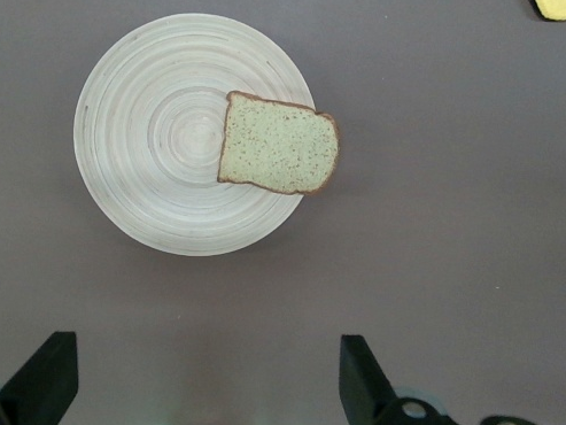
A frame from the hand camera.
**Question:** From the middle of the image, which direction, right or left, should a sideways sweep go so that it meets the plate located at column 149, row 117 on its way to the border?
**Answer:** left

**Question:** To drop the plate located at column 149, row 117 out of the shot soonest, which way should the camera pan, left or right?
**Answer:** right

